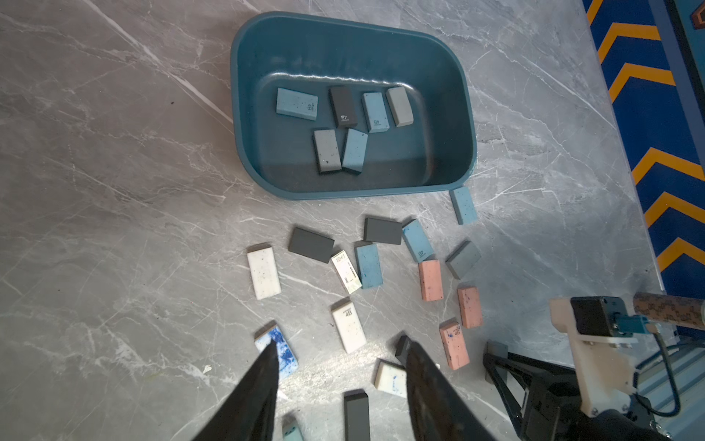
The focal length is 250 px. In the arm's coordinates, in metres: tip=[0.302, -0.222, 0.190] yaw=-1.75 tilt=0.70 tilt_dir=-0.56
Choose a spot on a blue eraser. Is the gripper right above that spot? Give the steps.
Blue eraser: at (415, 236)
Where the gripper would land: (295, 298)
Offset right in the image ~ 0.138 m
Offset up in the image ~ 0.063 m
Image right, in the arm's axes = (cos(yaw), sin(yaw)) = (cos(-1.75), sin(-1.75)) = (-0.178, -0.984)
Image up, in the arm's axes = (-sin(yaw), cos(yaw)) = (0.984, -0.178)
Move = offset right * image right + offset up * image up = 0.138 * (-0.178, -0.984) + 0.063 * (0.984, -0.178) = (0.037, -0.147) m
Target = tip + move = (0.302, -0.222) + (0.037, -0.147) = (0.339, -0.369) m
Length of the move = sqrt(0.037**2 + (-0.147)**2) = 0.152 m
Lined up (within 0.02 m)? 0.152 >= 0.02, so no
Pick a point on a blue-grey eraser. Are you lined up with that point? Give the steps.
Blue-grey eraser: at (297, 104)
Where the gripper would land: (295, 298)
Offset right in the image ~ -0.005 m
Offset up in the image ~ 0.195 m
Image right, in the arm's axes = (cos(yaw), sin(yaw)) = (cos(-1.75), sin(-1.75)) = (-0.178, -0.984)
Image up, in the arm's axes = (-sin(yaw), cos(yaw)) = (0.984, -0.178)
Move = offset right * image right + offset up * image up = -0.005 * (-0.178, -0.984) + 0.195 * (0.984, -0.178) = (0.193, -0.030) m
Target = tip + move = (0.302, -0.222) + (0.193, -0.030) = (0.495, -0.252) m
Length of the move = sqrt(0.193**2 + (-0.030)**2) = 0.195 m
Lined up (within 0.02 m)? 0.195 >= 0.02, so no
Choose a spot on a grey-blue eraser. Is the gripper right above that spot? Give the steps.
Grey-blue eraser: at (356, 141)
Where the gripper would land: (295, 298)
Offset right in the image ~ 0.063 m
Offset up in the image ~ 0.164 m
Image right, in the arm's axes = (cos(yaw), sin(yaw)) = (cos(-1.75), sin(-1.75)) = (-0.178, -0.984)
Image up, in the arm's axes = (-sin(yaw), cos(yaw)) = (0.984, -0.178)
Move = offset right * image right + offset up * image up = 0.063 * (-0.178, -0.984) + 0.164 * (0.984, -0.178) = (0.150, -0.091) m
Target = tip + move = (0.302, -0.222) + (0.150, -0.091) = (0.452, -0.313) m
Length of the move = sqrt(0.150**2 + (-0.091)**2) = 0.175 m
Lined up (within 0.02 m)? 0.175 >= 0.02, so no
